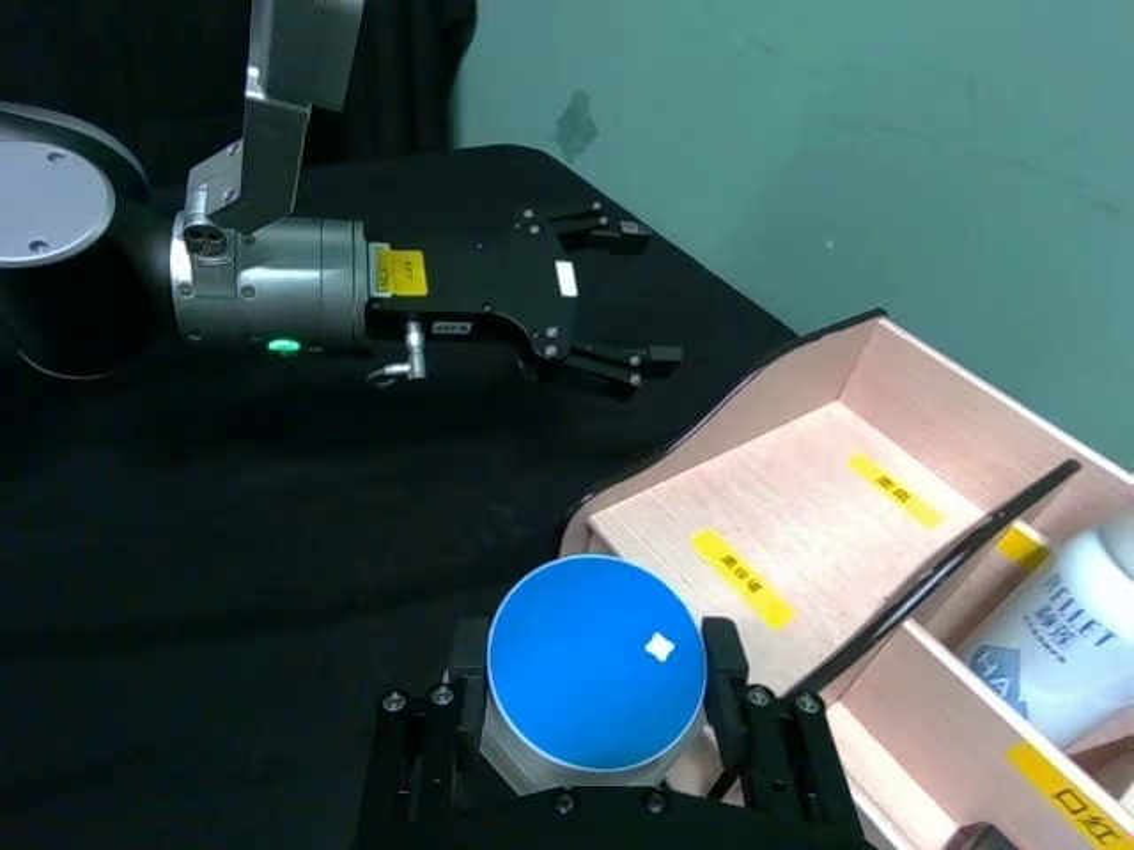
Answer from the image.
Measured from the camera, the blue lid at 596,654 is 0.153 meters away.
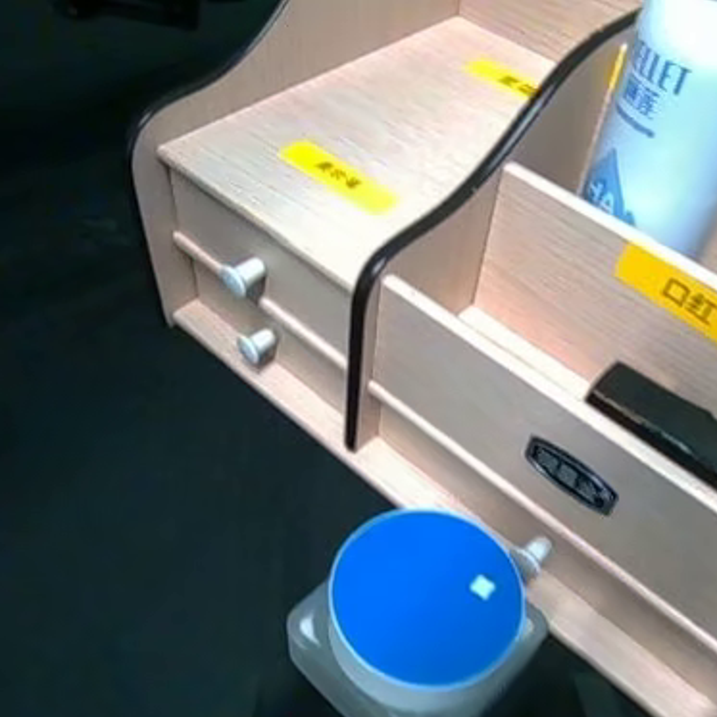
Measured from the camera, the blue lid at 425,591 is 0.207 meters away.
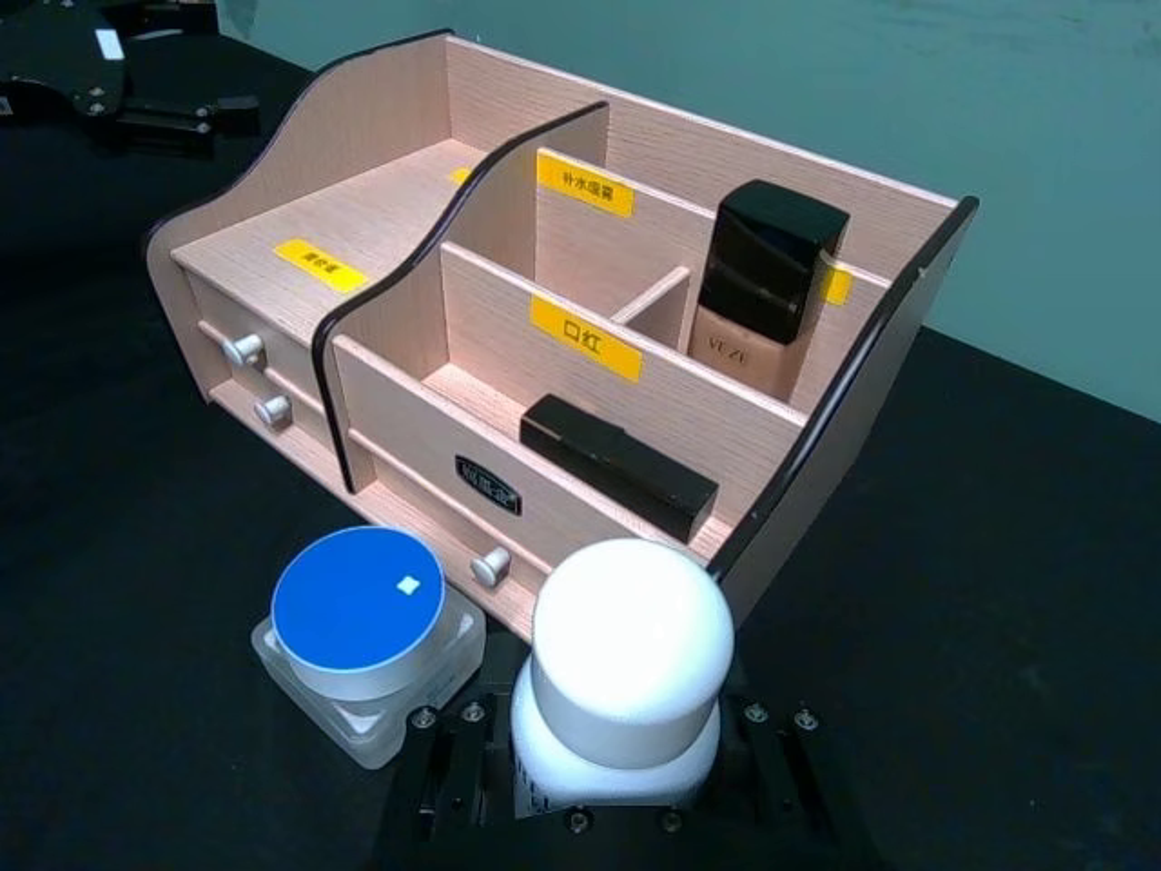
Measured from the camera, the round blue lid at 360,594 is 0.226 meters away.
